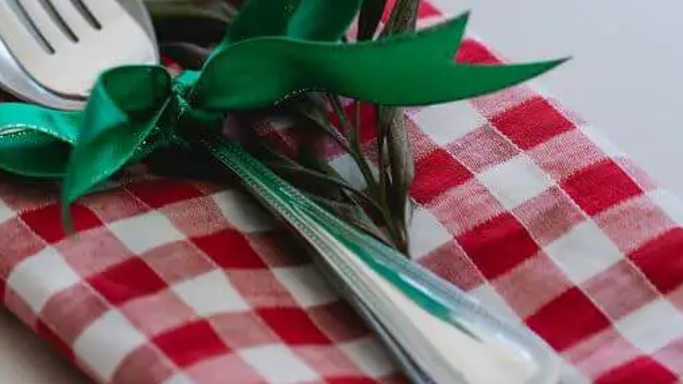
the ribbon tail seen at [356, 70] overall length = 7.8 cm.
Distance (the ribbon tail seen at [356, 70], the green satin ribbon seen at [241, 78]) = 2.6 cm.
depth of the silver fork seen at [363, 268] = 50.2 cm.
